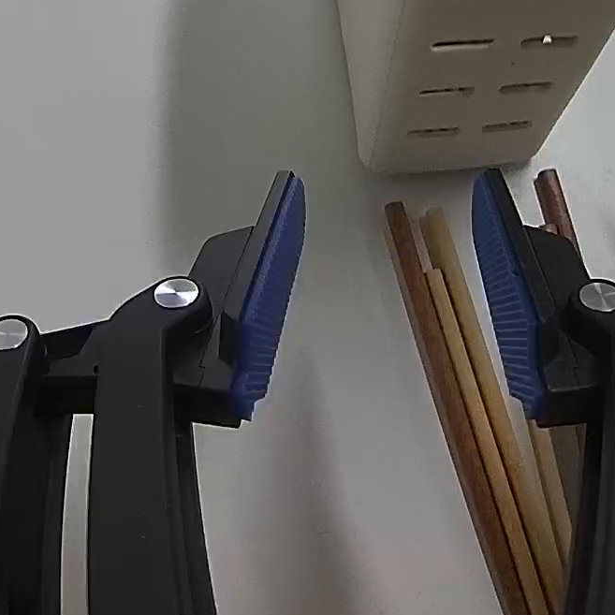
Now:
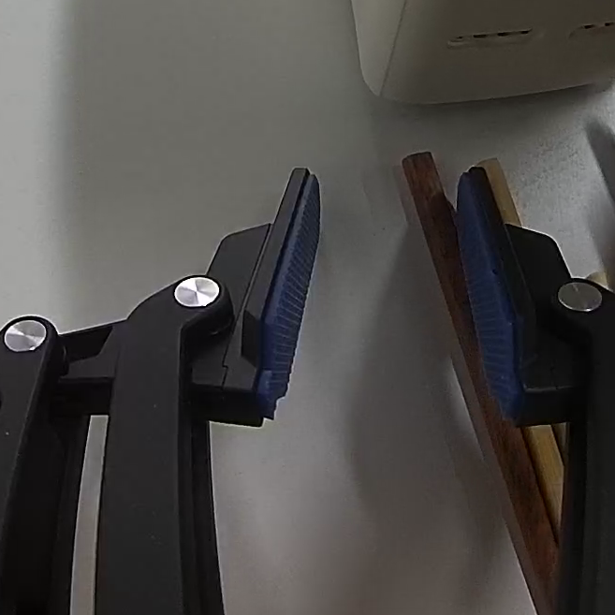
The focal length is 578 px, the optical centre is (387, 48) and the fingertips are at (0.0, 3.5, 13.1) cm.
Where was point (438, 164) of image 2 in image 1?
[408, 212]
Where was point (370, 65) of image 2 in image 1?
[364, 140]
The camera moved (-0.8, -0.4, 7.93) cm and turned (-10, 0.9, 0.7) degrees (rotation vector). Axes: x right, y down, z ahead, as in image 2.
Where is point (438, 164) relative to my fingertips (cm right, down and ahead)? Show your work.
Match in image 1: (408, 212)
Lens distortion: small
Without the rotation = (408, 212) rotated by (10, -0.9, -0.7) degrees = (400, 107)
Parallax in y = 107 - 164 = -57 px
Pixels from centre = 107 - 48 = 59 px
Depth = (focal length * move down - pixels from centre * move ahead) / parallax = (578 * (-0.4) - 59 * 7.93) / (-57) = (-231.2 - 467.87) / (-57) = -699.07 / (-57) = 12.3 cm
Right of the camera = (x - centre x) * depth / focal length = (438 - 387) * 12.3 / 578 = 1.1 cm
Down from the camera = (y - centre y) * depth / focal length = (164 - 48) * 12.3 / 578 = 2.5 cm
From the fingertips = (right, down, depth) - fingertips = (1.1, 2.5, 12.3) - (0.0, 3.5, 13.1) = (1.1, -1.0, -0.8) cm
Would closing now pinch that exact spot? maybe
